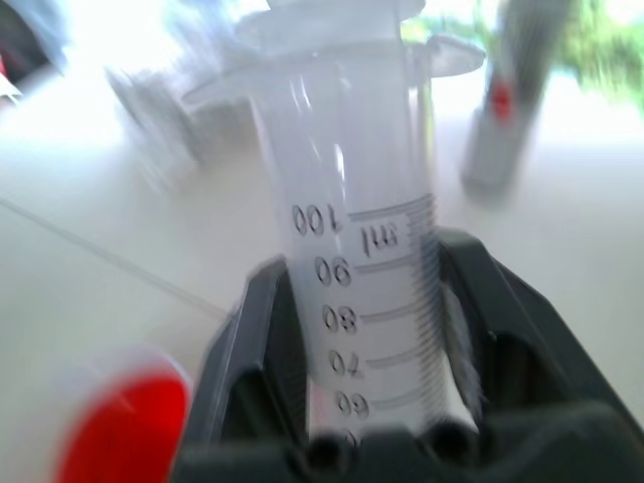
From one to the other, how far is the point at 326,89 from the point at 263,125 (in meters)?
0.015

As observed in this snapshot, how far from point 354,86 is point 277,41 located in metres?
0.017

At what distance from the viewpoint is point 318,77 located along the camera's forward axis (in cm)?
7.2

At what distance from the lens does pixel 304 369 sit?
87 mm

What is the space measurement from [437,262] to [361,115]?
0.112ft

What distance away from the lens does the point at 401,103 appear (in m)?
0.074

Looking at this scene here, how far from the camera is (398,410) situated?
0.088 metres

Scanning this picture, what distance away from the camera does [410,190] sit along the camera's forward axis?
76mm

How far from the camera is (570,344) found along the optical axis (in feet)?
0.210

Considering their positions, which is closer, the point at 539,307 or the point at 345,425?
the point at 539,307

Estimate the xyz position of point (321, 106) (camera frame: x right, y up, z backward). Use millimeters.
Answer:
(1, 25, -73)

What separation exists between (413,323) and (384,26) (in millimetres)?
58

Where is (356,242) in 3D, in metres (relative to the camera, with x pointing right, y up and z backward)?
(0.008, 0.000, -0.076)

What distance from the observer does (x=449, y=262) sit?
7.8cm

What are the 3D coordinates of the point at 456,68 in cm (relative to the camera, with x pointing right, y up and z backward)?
(3.0, 3.7, -8.5)

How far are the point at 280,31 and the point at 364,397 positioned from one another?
0.077 metres

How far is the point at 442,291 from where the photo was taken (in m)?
0.085

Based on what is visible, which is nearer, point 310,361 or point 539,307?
point 539,307

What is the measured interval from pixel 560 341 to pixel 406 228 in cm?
3.2

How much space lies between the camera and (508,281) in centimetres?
7.0
